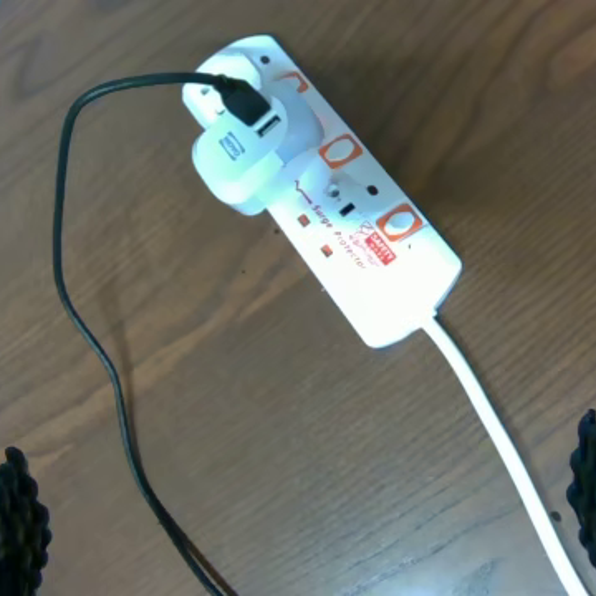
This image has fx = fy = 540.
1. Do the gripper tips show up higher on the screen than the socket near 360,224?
No.
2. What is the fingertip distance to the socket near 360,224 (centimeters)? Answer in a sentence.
Measured at the fingertips, my distance to the socket near 360,224 is 21.3 centimeters.
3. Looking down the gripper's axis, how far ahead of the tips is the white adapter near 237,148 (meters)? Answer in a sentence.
The fingertips would draw even with the white adapter near 237,148 after a forward move of 0.215 meters.
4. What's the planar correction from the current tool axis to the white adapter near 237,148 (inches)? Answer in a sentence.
The in-plane displacement from the gripper axis to the white adapter near 237,148 amounts to 1.1 inches left and 1.0 inches up.
